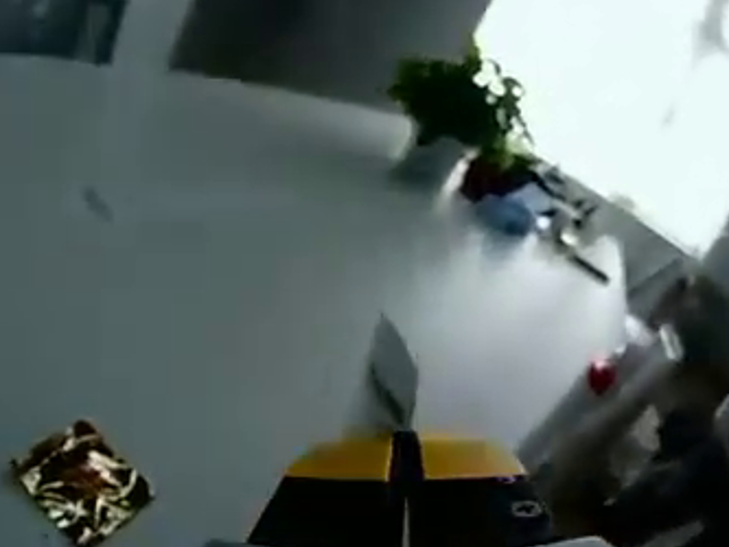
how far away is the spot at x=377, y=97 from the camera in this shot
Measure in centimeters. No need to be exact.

251

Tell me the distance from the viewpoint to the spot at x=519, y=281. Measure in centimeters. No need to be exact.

79

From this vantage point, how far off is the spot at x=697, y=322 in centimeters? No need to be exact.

169

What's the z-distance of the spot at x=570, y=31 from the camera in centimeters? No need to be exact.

201

